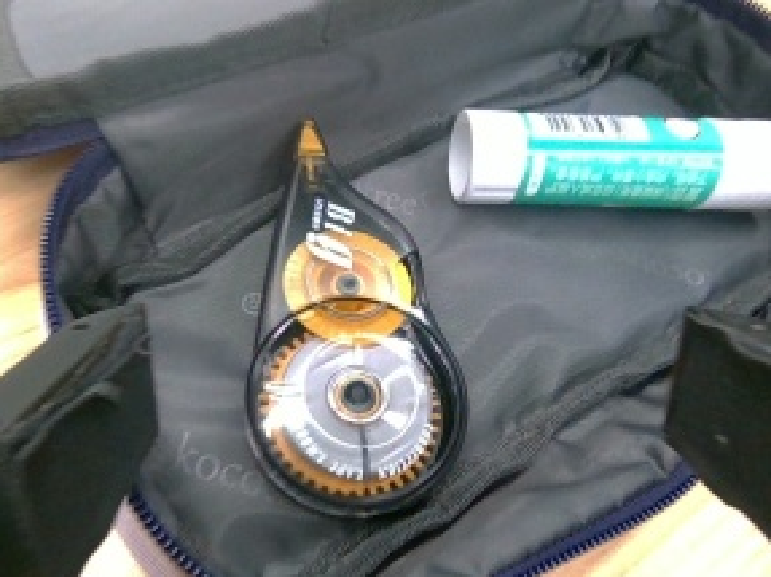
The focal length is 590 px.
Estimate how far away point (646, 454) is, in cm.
13.2
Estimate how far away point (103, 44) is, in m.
0.14
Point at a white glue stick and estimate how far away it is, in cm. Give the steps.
Location: (562, 159)
Endpoints: (627, 204), (629, 116)
Size in pixels = √((629 − 627)² + (204 − 116)²) = 88 px
Physical size ≈ 2.4 cm
Depth = focal length × physical size ÷ size in pixels = 590 × 2.4 ÷ 88 = 16.1 cm
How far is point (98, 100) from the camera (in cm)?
13.1
